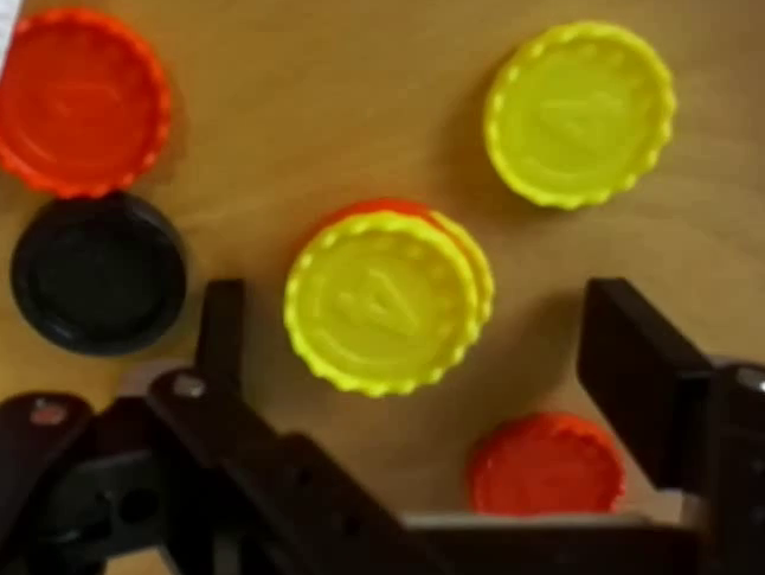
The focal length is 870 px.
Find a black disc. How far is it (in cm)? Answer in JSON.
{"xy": [100, 269], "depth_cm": 15.5}
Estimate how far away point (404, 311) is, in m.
0.150
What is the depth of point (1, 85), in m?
0.141
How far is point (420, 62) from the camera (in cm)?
14.7
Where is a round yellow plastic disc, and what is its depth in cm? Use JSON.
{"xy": [579, 97], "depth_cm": 14.6}
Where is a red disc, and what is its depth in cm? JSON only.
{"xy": [79, 121], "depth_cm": 14.4}
